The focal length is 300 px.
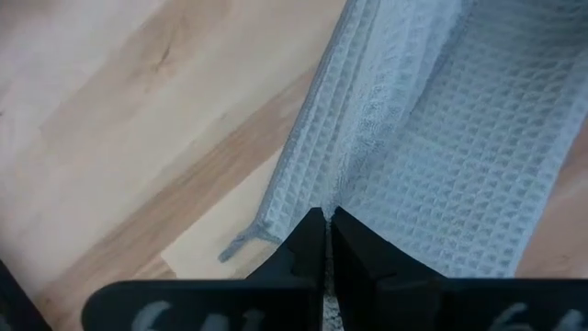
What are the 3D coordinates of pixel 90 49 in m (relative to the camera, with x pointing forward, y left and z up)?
(0.214, 0.150, 0.087)

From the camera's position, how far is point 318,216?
0.313ft

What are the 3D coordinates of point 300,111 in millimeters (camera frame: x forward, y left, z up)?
(192, -3, 36)

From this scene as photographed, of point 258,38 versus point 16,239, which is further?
point 16,239

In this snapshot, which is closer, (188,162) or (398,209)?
(398,209)

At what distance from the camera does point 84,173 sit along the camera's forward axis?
0.708 ft

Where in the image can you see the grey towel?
(333, 188)

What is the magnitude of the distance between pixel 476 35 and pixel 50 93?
291 millimetres

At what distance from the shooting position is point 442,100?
0.176 metres

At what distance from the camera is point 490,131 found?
0.569ft

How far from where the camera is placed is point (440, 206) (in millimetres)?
175

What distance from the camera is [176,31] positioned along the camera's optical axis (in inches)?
8.08

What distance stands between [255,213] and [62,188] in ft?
0.489

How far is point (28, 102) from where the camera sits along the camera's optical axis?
0.725 ft

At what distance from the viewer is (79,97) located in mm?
215

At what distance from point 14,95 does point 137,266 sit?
0.160 metres

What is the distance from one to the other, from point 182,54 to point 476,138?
0.197 meters
